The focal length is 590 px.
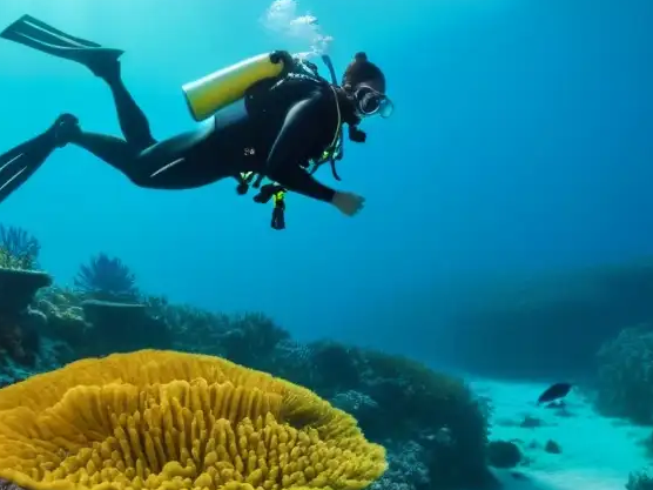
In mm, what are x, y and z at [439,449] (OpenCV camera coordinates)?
(2106, 3827, 10968)

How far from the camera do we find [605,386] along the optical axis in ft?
61.0

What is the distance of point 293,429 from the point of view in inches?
116

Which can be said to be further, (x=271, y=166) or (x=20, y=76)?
(x=20, y=76)

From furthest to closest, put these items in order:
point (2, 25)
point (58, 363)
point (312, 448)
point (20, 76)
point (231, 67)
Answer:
point (20, 76)
point (2, 25)
point (58, 363)
point (231, 67)
point (312, 448)

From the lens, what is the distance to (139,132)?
22.7ft

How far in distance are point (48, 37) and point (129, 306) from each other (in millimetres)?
4504

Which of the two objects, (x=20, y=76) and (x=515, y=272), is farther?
(x=20, y=76)

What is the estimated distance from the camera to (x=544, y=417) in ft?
57.5

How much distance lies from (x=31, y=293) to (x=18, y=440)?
5.40 m

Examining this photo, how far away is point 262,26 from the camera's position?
5610 centimetres

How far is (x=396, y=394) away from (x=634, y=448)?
656cm

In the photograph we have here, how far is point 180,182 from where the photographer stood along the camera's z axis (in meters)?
6.32

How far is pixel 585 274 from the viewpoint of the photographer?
29.2 m

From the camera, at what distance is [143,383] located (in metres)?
3.31

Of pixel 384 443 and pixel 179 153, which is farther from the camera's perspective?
pixel 384 443

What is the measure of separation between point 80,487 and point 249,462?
2.25ft

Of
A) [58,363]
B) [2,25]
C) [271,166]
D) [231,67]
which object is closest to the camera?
[271,166]

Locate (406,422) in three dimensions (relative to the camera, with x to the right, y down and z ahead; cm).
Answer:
(161, 358, 1182)

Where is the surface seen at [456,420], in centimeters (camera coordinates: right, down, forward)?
(264, 359, 1205)

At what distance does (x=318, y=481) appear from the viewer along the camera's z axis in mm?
2496

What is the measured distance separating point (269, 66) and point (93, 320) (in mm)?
6151

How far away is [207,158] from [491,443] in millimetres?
10288
